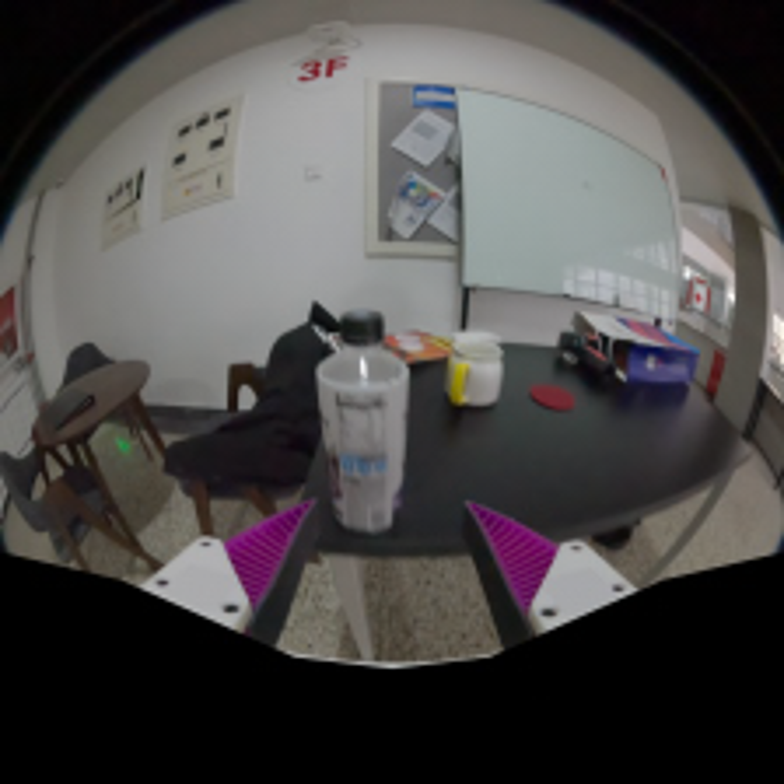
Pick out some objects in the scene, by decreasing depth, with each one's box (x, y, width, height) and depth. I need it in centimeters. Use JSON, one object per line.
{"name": "wooden chair", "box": [228, 364, 38, 49], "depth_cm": 107.4}
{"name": "orange book", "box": [385, 329, 67, 35], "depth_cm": 72.6}
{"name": "black jacket", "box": [164, 322, 165, 168], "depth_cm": 65.7}
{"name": "red round coaster", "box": [532, 385, 42, 25], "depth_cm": 49.7}
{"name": "white mug", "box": [444, 340, 60, 66], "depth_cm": 43.9}
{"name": "clear plastic bottle", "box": [315, 312, 95, 220], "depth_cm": 19.3}

